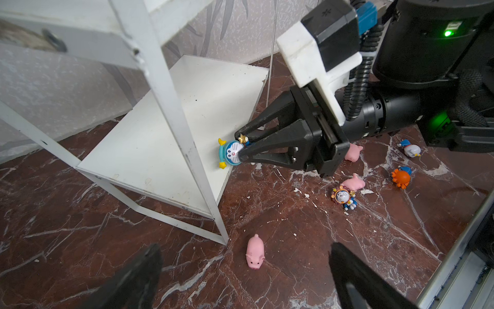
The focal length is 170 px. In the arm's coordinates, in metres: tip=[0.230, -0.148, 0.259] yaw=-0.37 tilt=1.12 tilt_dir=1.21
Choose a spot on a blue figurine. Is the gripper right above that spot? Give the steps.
Blue figurine: pixel (230, 154)
Going straight down, the gripper lands at: (246, 281)
Error right in the image ≈ -0.017 m
Error up in the image ≈ 0.105 m
Image right, in the arm's axes = (cos(yaw), sin(yaw)) = (cos(-0.37), sin(-0.37)) = (0.932, -0.362)
Image up, in the arm's axes = (-sin(yaw), cos(yaw)) = (0.362, 0.932)
Move = error right × image right + error up × image up = -0.017 × (0.932, -0.362) + 0.105 × (0.362, 0.932) = (0.022, 0.104) m
Goal = tip + move = (0.230, -0.148) + (0.022, 0.104) = (0.252, -0.044) m
Length of the move = √(0.022² + 0.104²) = 0.106 m
Lined up (within 0.02 m)? 0.106 ≥ 0.02, so no
